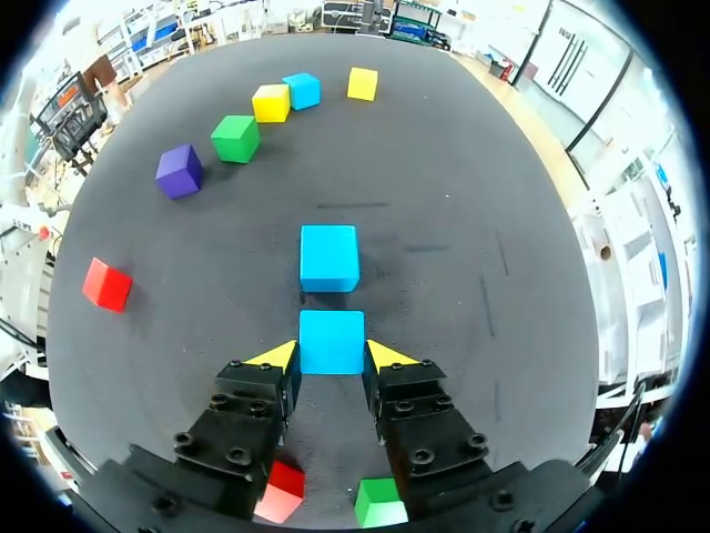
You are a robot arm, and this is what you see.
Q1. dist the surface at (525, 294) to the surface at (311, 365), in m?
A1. 0.181 m

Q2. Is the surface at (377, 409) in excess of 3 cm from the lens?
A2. yes

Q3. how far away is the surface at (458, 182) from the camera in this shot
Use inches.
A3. 7.4 in

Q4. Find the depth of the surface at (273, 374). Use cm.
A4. 7.3 cm

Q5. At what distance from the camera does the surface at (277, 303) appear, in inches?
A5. 5.4 in

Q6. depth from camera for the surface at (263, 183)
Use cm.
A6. 16.9 cm

